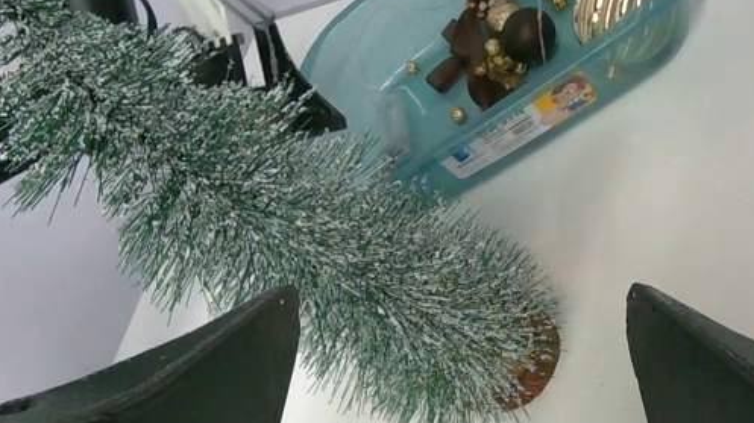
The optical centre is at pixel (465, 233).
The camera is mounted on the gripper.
from the fingertips to the frosted tree, what's the x, y, z offset in cm? axes are x right, y down, z forward.
-8.8, -2.8, 11.3

From the spot where the gripper fingertips meet, where is the brown star-shaped ornament? I want three numbers in cm, along the camera axes x right, y down, z forward.
1.2, -19.7, 38.7

